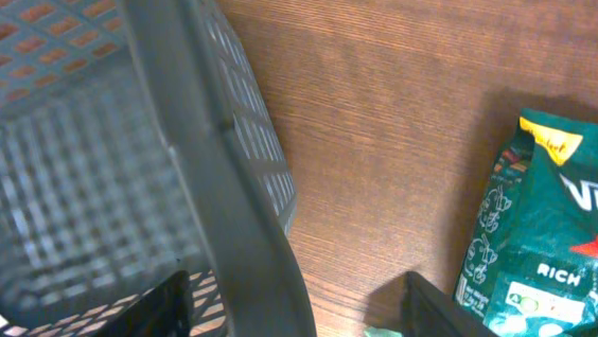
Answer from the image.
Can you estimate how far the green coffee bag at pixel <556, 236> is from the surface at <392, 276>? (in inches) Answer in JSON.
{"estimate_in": 5.7}
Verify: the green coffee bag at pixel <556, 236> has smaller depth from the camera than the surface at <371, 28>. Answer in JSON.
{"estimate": true}
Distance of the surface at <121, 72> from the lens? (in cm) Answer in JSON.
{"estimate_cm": 36.3}
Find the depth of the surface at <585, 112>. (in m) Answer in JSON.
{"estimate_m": 0.311}
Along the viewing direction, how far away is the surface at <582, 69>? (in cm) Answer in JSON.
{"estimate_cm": 31.0}
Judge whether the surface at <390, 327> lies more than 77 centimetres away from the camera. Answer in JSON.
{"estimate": false}
